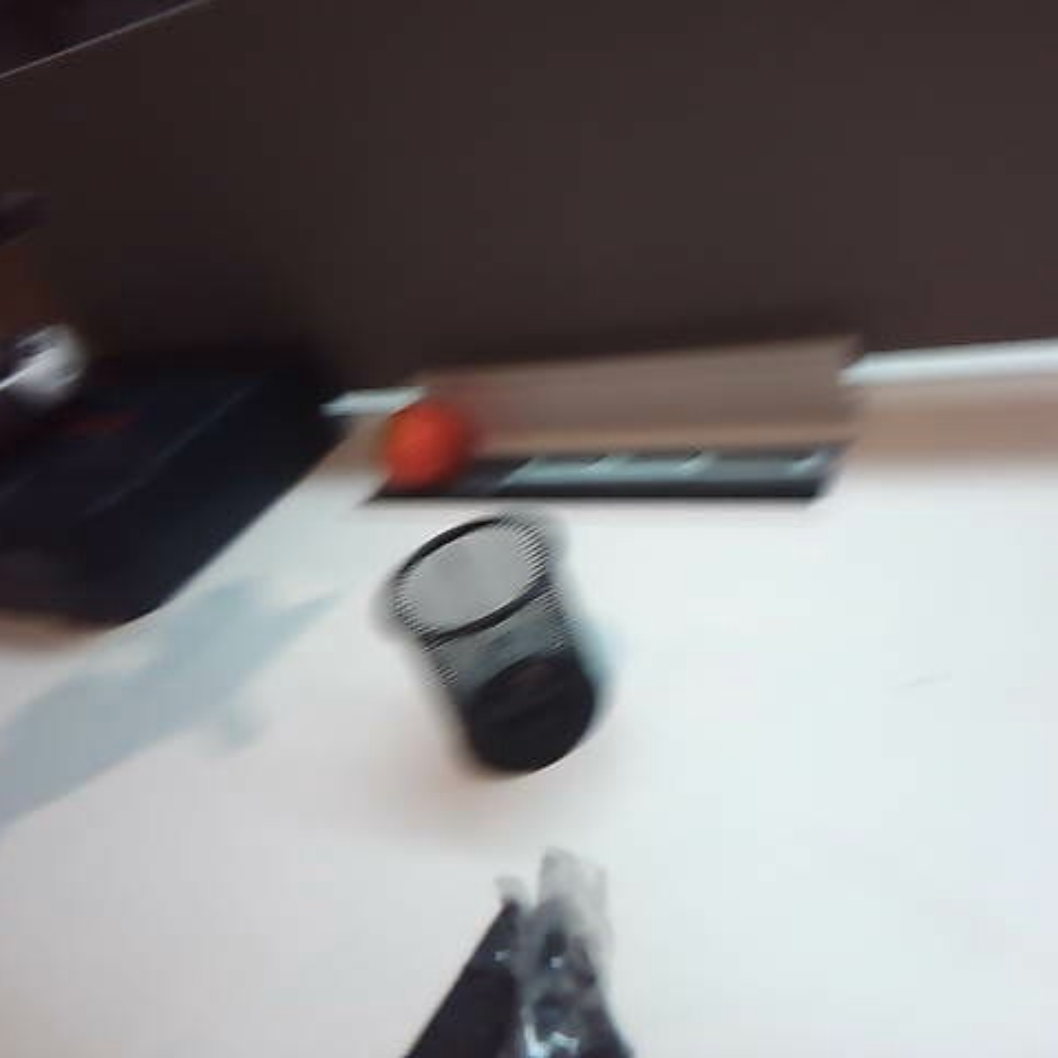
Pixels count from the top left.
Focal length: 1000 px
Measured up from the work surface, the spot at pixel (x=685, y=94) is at 218 millimetres.
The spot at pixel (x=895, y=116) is 183 millimetres above the work surface.
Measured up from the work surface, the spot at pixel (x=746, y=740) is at 0 millimetres.
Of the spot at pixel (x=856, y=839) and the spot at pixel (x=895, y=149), the spot at pixel (x=856, y=839) is lower.
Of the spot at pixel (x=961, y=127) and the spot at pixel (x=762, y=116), the spot at pixel (x=762, y=116) is higher.
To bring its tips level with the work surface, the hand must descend 282 millimetres.
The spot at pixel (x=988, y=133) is 165 millimetres above the work surface.
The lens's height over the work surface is 362 millimetres.
